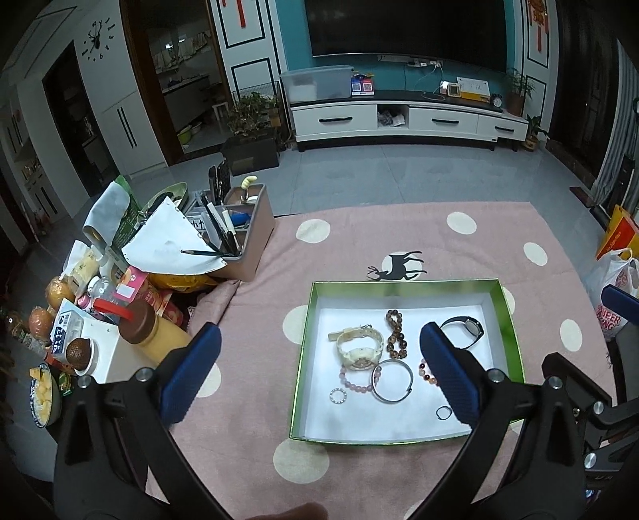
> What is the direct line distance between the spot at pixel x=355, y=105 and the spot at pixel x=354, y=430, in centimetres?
174
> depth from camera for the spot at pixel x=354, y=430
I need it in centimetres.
25
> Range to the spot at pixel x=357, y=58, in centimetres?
143
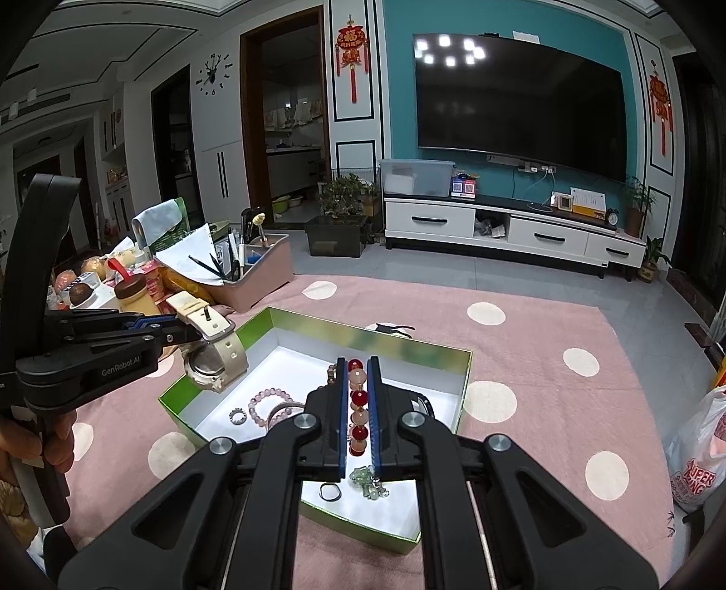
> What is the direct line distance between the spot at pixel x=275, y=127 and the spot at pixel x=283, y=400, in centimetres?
432
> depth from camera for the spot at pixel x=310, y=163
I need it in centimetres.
358
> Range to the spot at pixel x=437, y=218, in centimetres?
172
